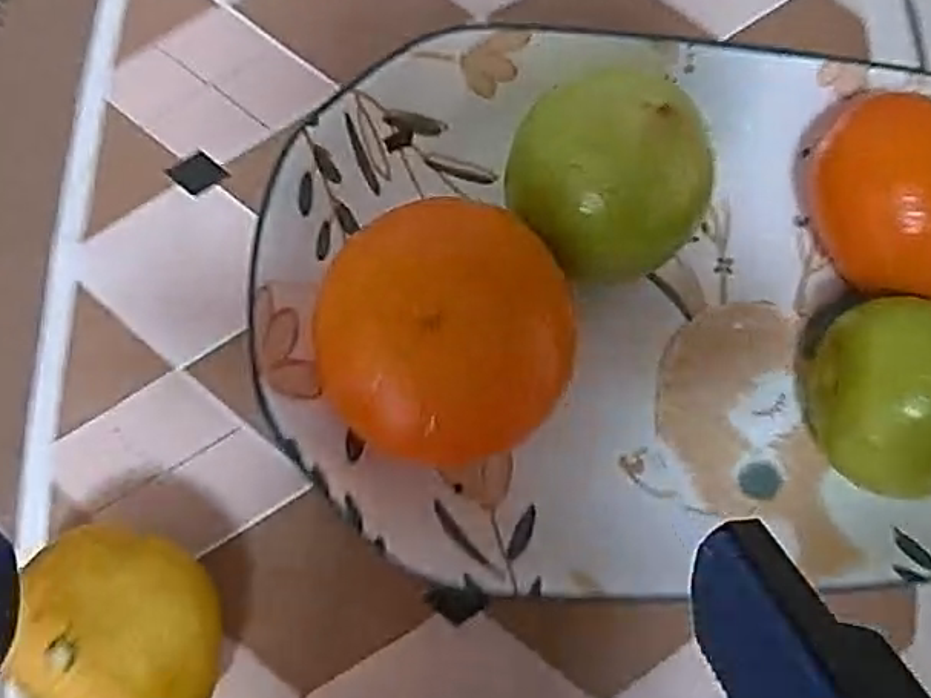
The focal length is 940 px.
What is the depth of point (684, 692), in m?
0.234
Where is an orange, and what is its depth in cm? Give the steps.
Location: (440, 327)
Edge pixels: (420, 202), (469, 463)
Apparent span = √((469 − 420)² + (463 − 202)²) = 266 px
True span ≈ 6.2 cm
Distance = focal length × true span / apparent span = 940 × 6.2 / 266 = 21.9 cm
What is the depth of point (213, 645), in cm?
21.2
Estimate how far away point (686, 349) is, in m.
0.256
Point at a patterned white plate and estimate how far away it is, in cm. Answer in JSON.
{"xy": [671, 431], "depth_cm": 24.9}
